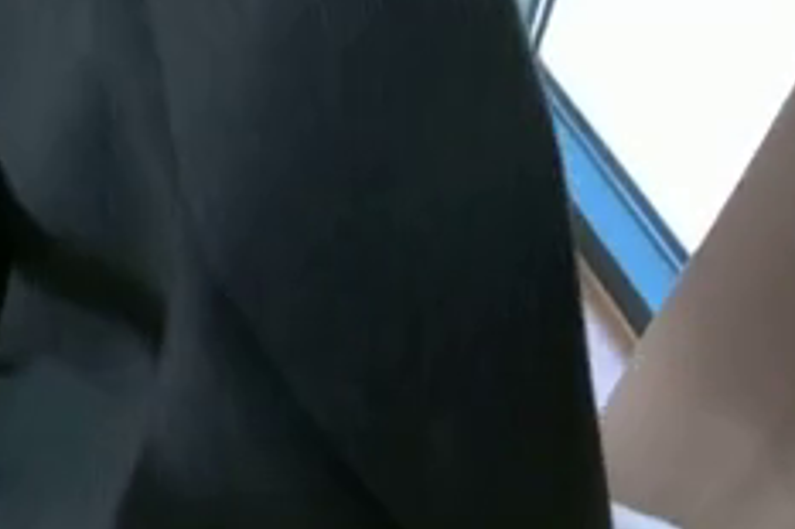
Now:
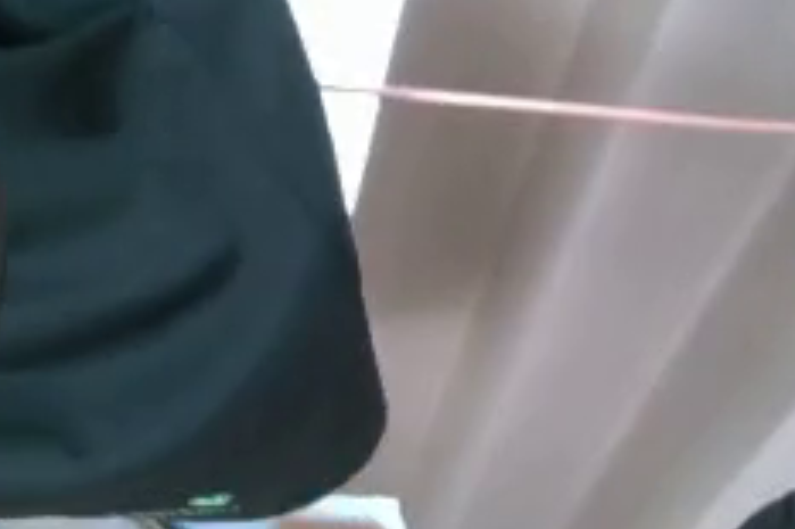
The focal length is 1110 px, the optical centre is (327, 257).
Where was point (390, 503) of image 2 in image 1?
out of view
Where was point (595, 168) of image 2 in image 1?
out of view
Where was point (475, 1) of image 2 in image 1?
out of view
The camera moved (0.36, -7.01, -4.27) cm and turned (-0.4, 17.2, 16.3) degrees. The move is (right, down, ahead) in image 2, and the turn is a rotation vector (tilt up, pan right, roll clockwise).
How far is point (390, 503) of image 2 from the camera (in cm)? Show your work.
Match in image 1: out of view, so can't triangulate
Estimated depth ≈ 136.4 cm
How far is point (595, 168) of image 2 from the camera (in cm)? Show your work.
Match in image 1: out of view, so can't triangulate
Estimated depth ≈ 77.1 cm
